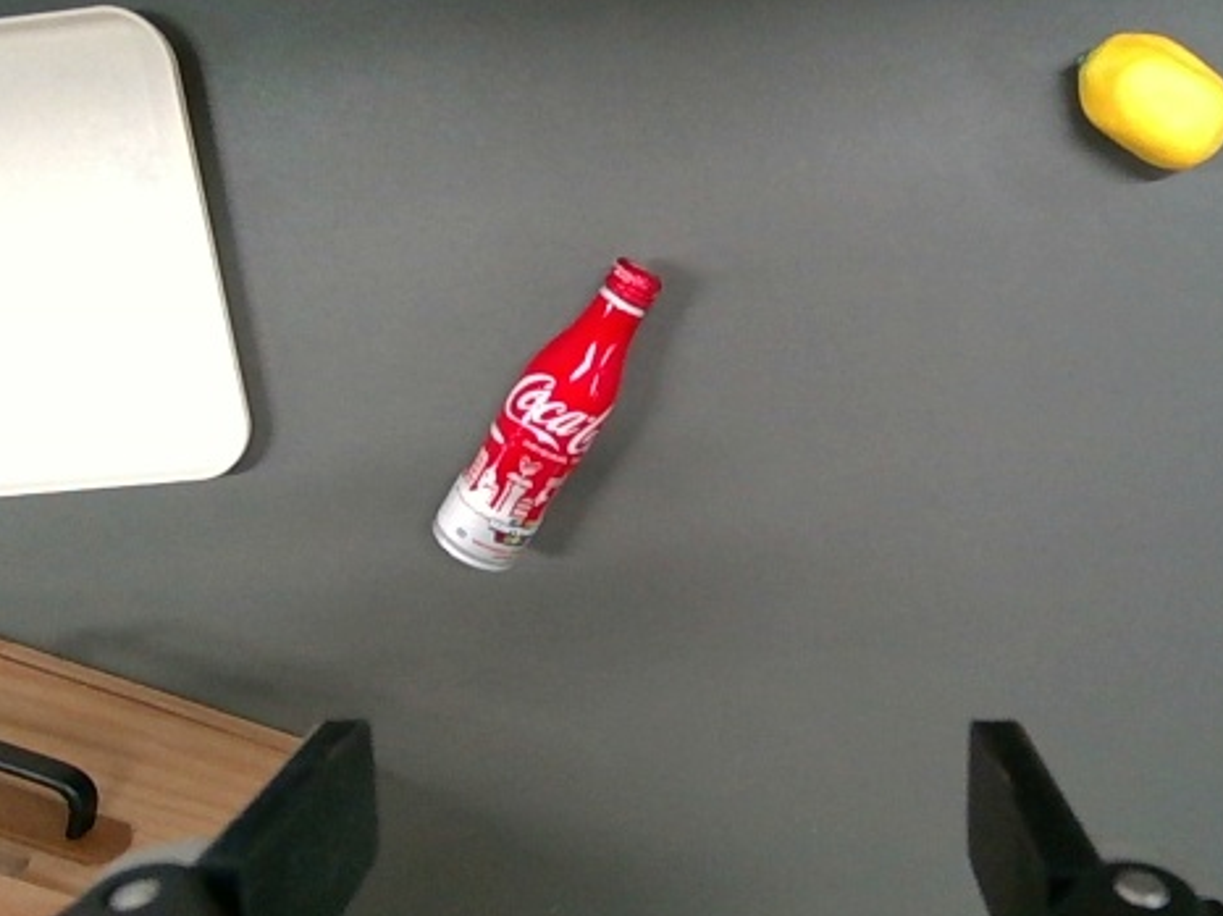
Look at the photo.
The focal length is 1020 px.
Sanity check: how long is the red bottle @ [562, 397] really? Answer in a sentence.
The real-world length of the red bottle @ [562, 397] comes to approximately 19.0 centimeters.
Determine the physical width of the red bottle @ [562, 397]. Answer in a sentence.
In reality, the red bottle @ [562, 397] is 5.2 centimeters wide.
